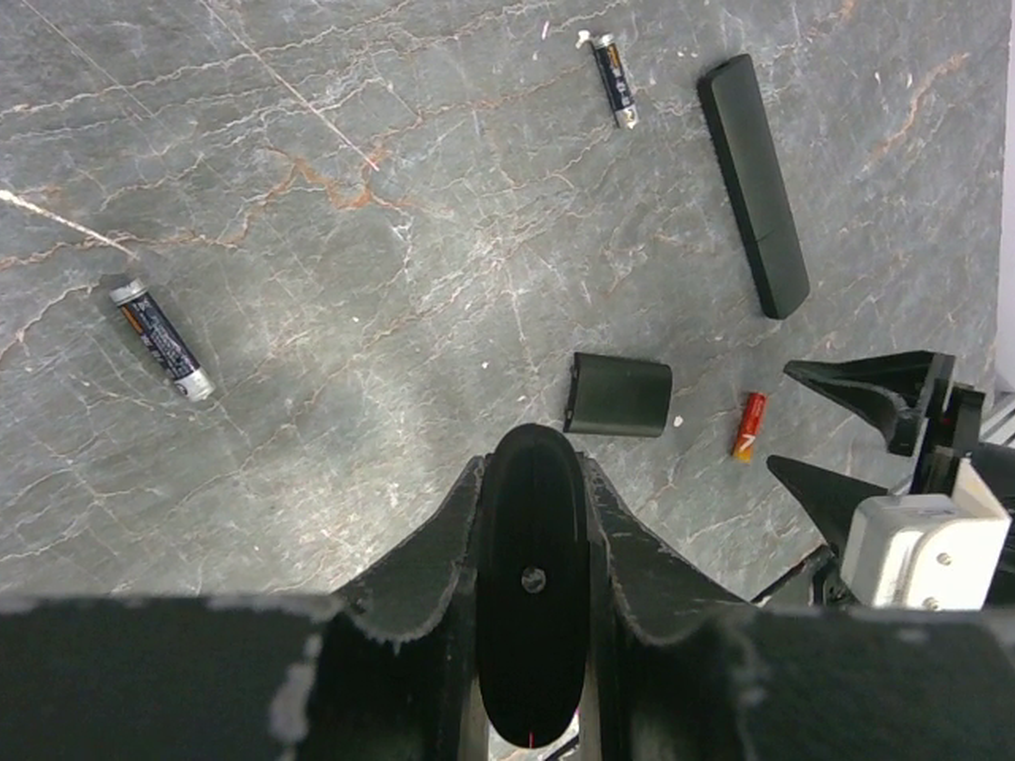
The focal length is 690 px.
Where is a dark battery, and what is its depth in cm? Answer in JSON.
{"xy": [135, 302], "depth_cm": 20.8}
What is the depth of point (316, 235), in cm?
24.7
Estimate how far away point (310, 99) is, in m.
0.239
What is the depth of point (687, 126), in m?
0.359
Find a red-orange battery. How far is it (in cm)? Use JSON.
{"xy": [743, 452], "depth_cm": 42.3}
